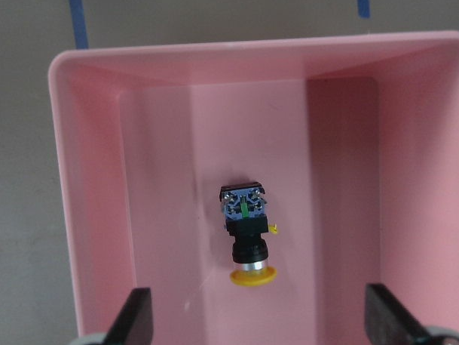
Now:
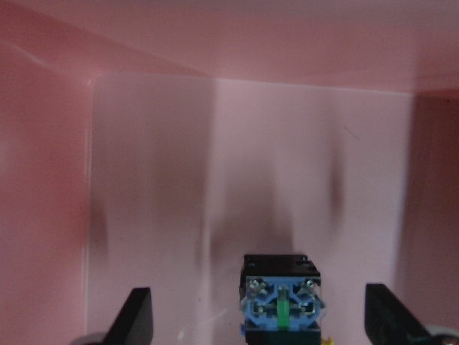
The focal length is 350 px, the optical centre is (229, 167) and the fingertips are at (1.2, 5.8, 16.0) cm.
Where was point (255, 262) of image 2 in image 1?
[226, 187]
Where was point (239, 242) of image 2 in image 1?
[216, 181]
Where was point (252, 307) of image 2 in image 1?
[227, 209]
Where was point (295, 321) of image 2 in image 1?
[252, 213]
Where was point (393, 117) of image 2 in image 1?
[295, 93]
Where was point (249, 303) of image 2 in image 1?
[225, 206]
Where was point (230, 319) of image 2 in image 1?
[218, 227]
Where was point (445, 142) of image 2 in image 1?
[327, 104]
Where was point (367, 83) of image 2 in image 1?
[276, 77]
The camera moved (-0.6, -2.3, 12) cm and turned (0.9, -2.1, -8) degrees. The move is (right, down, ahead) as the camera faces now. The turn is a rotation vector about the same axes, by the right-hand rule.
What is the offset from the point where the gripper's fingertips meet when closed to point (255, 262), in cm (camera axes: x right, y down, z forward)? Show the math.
Match in image 1: (226, 187)
Lens distortion: small
Corrected for the turn = (226, 187) rotated by (-0.9, 2.1, 8) degrees = (236, 193)
Shift in y = 193 - 262 = -69 px
Pixels from centre = 193 - 167 = 26 px
Depth = (focal length × move down - pixels from centre × move ahead) / shift = (350 × (-2.3) - 26 × 12) / (-69) = (-805 - 312) / (-69) = -1117 / (-69) = 16.2 cm
Right of the camera = (x - centre x) × depth / focal length = (255 - 229) × 16.2 / 350 = 1.2 cm
Down from the camera = (y - centre y) × depth / focal length = (262 - 167) × 16.2 / 350 = 4.4 cm
Offset = (right, down, depth) - fingertips = (1.2, 4.4, 16.2) - (1.2, 5.8, 16.0) = (0.0, -1.4, 0.2) cm
Between the fingers? maybe
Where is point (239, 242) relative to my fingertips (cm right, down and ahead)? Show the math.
Match in image 1: (216, 181)
Lens distortion: small
Corrected for the turn = (216, 181) rotated by (-0.9, 2.1, 8) degrees = (227, 185)
Shift in y = 185 - 242 = -57 px
Pixels from centre = 185 - 167 = 18 px
Depth = (focal length × move down - pixels from centre × move ahead) / shift = (350 × (-2.3) - 18 × 12) / (-57) = (-805 - 216) / (-57) = -1021 / (-57) = 17.9 cm
Right of the camera = (x - centre x) × depth / focal length = (239 - 229) × 17.9 / 350 = 0.5 cm
Down from the camera = (y - centre y) × depth / focal length = (242 - 167) × 17.9 / 350 = 3.8 cm
Offset = (right, down, depth) - fingertips = (0.5, 3.8, 17.9) - (1.2, 5.8, 16.0) = (-0.7, -2.0, 1.9) cm
Between the fingers? no
